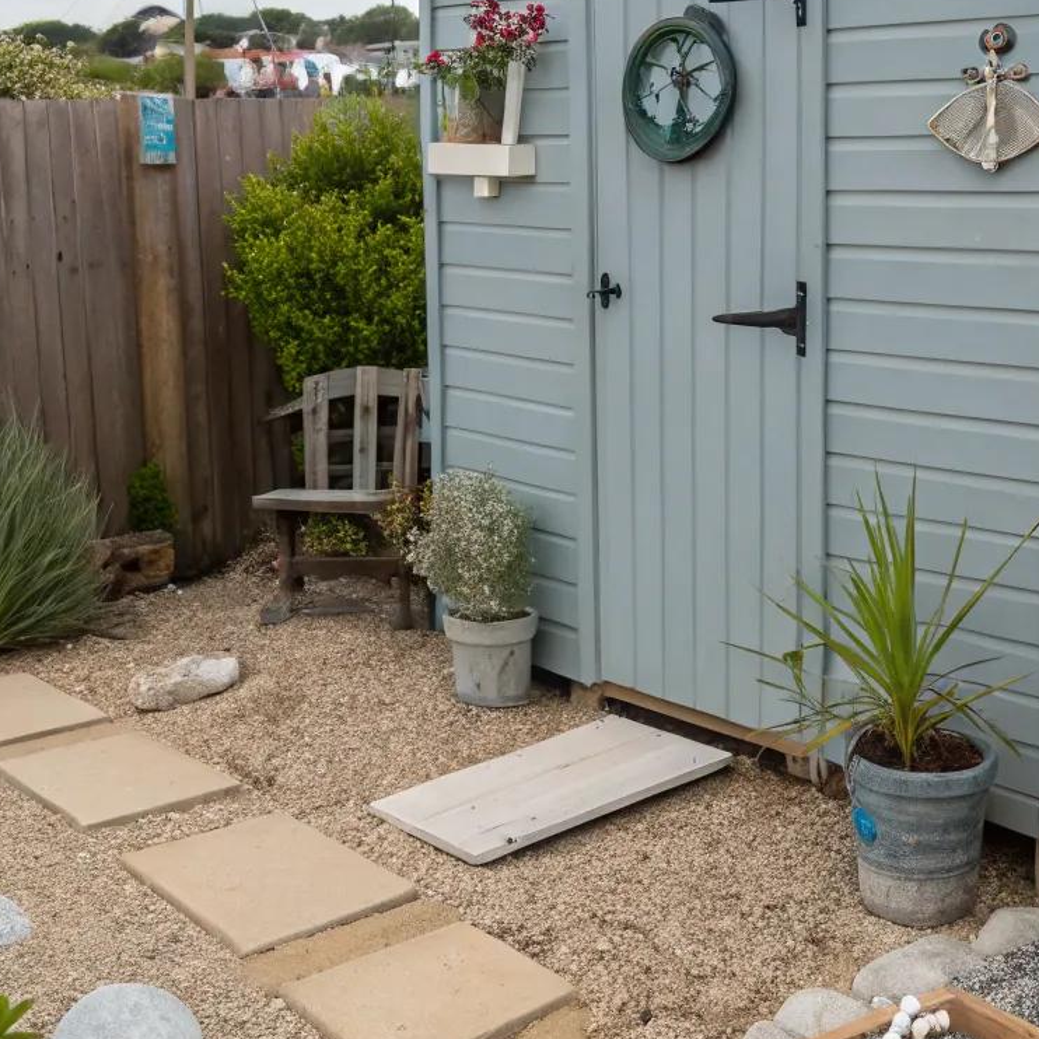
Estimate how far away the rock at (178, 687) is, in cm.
516.0
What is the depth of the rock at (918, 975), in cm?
329.9
